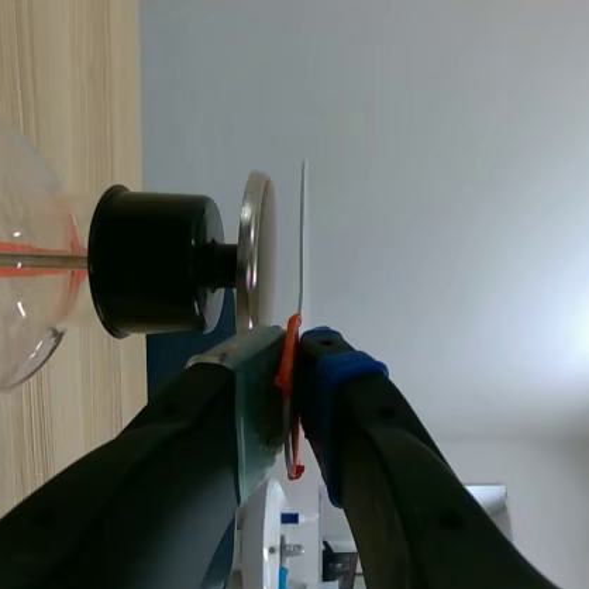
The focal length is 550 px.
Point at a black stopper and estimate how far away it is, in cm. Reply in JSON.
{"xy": [161, 267], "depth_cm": 13.7}
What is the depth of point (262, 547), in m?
2.323
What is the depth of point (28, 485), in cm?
31.8
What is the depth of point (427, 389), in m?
2.330
